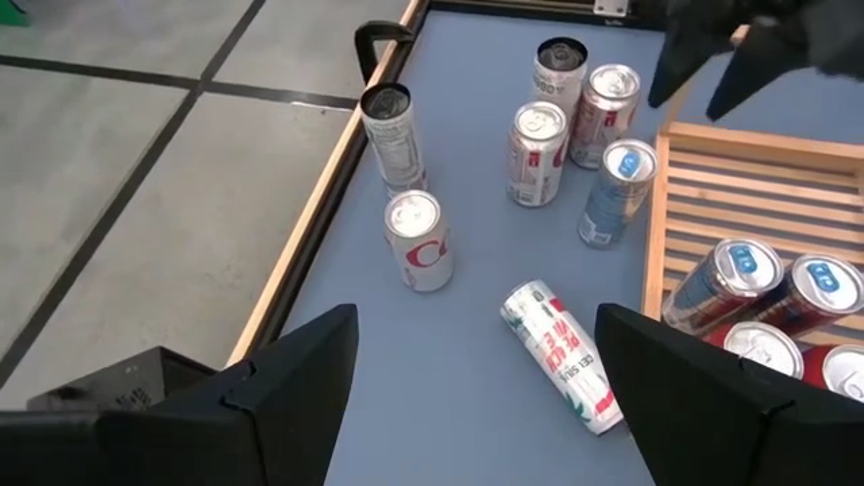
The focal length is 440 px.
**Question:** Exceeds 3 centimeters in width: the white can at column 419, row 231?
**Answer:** Yes

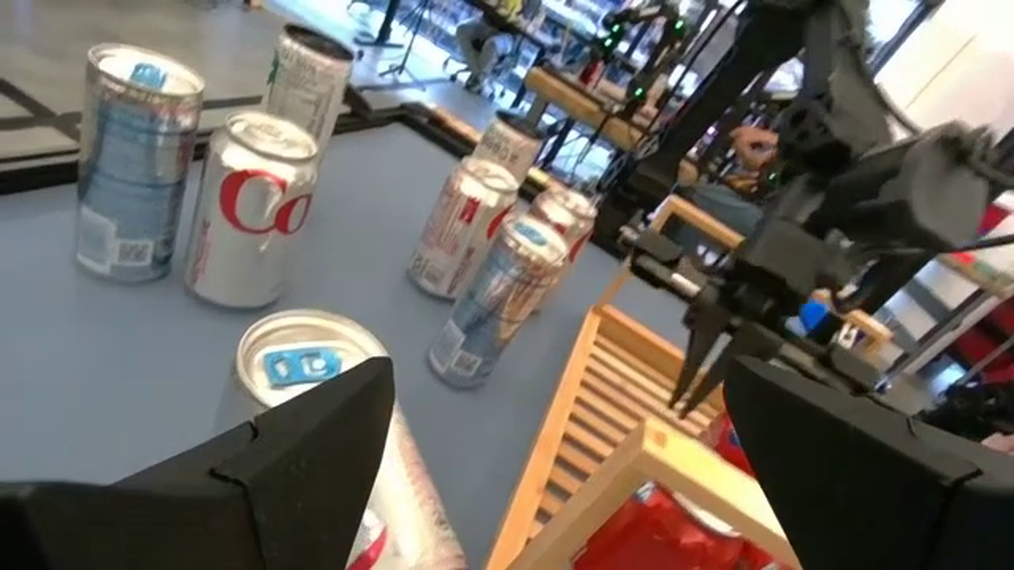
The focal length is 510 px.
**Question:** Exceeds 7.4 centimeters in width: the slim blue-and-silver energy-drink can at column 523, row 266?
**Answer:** No

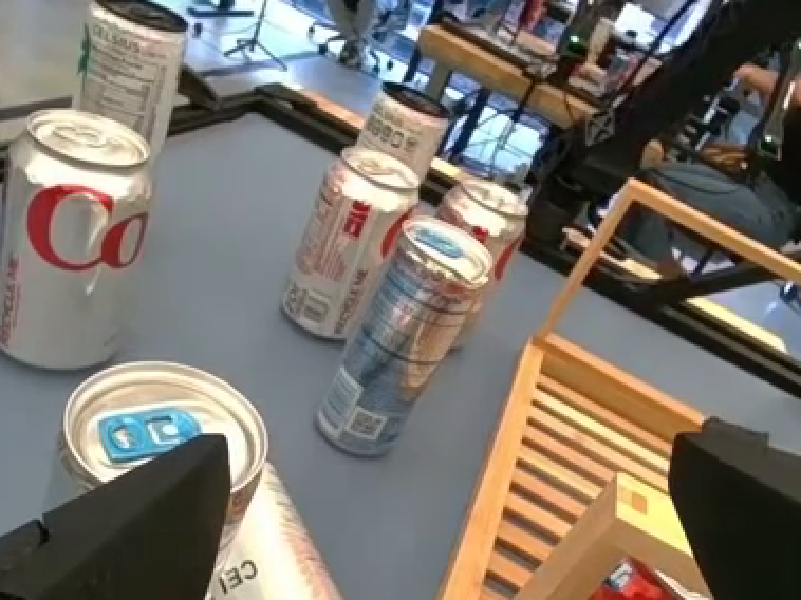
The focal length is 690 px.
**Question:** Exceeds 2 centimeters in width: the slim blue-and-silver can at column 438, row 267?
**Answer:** Yes

